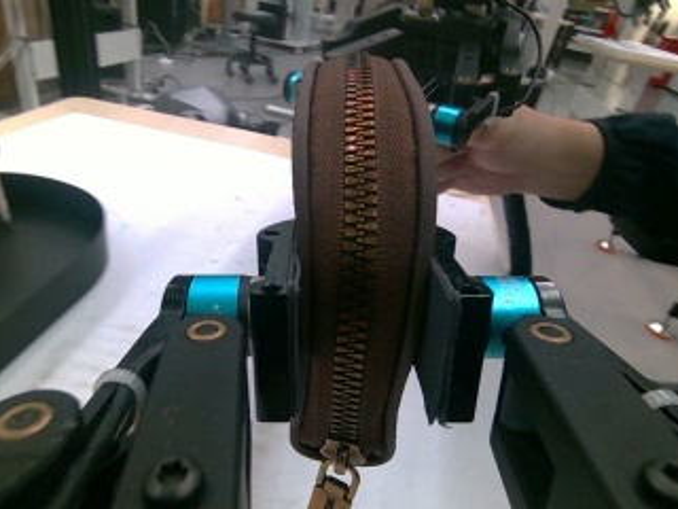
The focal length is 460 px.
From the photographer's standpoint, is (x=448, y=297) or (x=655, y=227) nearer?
(x=448, y=297)

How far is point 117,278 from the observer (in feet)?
0.975

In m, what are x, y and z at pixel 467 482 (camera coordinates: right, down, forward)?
(0.060, 0.108, 0.221)

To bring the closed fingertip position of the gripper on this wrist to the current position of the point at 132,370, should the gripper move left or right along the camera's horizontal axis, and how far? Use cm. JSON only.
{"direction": "left", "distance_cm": 3.5}

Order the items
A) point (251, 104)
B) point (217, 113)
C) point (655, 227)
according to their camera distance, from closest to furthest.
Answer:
point (655, 227), point (217, 113), point (251, 104)

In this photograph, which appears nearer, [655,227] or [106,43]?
[655,227]

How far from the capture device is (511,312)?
0.274ft

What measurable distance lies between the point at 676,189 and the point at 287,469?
31.9cm

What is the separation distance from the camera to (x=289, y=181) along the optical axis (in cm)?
47.3

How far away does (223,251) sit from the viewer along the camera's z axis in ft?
1.136

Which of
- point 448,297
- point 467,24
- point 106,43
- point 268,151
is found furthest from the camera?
point 106,43

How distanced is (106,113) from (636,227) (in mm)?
574

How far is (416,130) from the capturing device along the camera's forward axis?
85 millimetres

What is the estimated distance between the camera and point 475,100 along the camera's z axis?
0.761 feet

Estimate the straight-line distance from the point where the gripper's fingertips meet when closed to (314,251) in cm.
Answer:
3.3

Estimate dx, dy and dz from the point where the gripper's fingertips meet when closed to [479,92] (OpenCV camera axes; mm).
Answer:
(68, -90, 124)

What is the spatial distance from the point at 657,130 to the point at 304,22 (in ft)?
15.607

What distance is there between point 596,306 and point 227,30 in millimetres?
3510

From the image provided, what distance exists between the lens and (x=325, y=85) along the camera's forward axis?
0.087 m

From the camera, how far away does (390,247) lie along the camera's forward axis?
8.2cm

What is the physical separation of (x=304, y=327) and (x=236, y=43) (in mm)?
4146

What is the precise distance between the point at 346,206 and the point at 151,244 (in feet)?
0.958

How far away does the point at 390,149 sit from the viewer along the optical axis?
3.26 inches

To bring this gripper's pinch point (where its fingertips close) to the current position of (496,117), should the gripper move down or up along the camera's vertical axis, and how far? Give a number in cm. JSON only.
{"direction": "up", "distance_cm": 8.5}

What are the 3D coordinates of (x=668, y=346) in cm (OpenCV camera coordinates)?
(110.1, 30.9, 159.7)

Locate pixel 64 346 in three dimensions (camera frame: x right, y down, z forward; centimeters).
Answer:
(-15.0, 5.0, 24.1)
